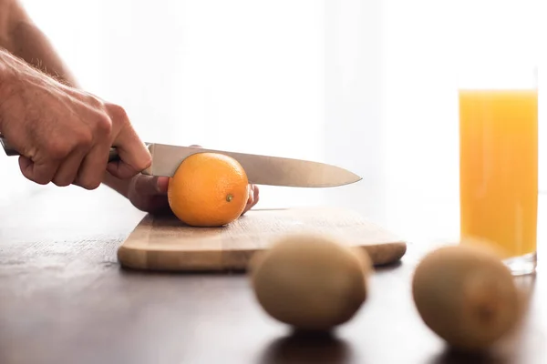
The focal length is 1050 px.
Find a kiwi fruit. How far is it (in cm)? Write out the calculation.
Position in the image: (311, 280)
Opposite edges: (251, 278), (366, 283)
Size in the image = √((366 − 251)² + (283 − 278)²) = 115 px
True size ≈ 6.6 cm
Depth = focal length × true size ÷ size in the image = 1050 × 6.6 ÷ 115 = 60.3 cm
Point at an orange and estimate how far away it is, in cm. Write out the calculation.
Position in the image: (208, 190)
Opposite edges: (168, 199), (247, 180)
Size in the image = √((247 − 168)² + (199 − 180)²) = 81 px
True size ≈ 7.1 cm
Depth = focal length × true size ÷ size in the image = 1050 × 7.1 ÷ 81 = 92.0 cm
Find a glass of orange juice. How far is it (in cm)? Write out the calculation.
Position in the image: (500, 161)
Opposite edges: (495, 65), (513, 274)
Size in the image = √((513 − 495)² + (274 − 65)²) = 210 px
True size ≈ 14.6 cm
Depth = focal length × true size ÷ size in the image = 1050 × 14.6 ÷ 210 = 73.0 cm
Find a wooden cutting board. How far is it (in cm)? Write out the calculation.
Position in the image: (246, 237)
Opposite edges: (118, 251), (405, 243)
Size in the image = √((405 − 118)² + (251 − 243)²) = 287 px
True size ≈ 22.8 cm
Depth = focal length × true size ÷ size in the image = 1050 × 22.8 ÷ 287 = 83.4 cm
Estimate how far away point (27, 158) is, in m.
0.880
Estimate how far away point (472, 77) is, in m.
0.728
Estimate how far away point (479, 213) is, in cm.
73.8
